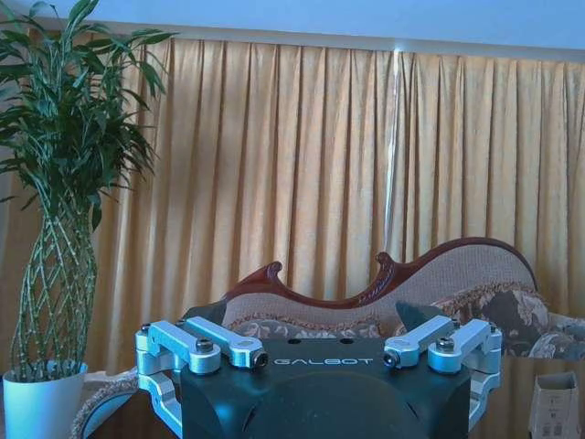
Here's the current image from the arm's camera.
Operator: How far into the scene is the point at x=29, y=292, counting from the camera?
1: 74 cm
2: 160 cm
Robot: 2
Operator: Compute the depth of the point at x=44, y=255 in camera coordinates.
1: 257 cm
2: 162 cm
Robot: 2
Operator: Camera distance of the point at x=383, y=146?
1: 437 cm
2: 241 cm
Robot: 2
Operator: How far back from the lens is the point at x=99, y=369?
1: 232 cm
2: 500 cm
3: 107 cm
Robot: 1
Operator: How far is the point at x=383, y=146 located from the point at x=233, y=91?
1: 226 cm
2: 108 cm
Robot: 2
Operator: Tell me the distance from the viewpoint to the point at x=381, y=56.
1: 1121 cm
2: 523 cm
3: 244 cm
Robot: 3
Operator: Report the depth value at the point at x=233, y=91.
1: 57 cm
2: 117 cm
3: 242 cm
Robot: 3
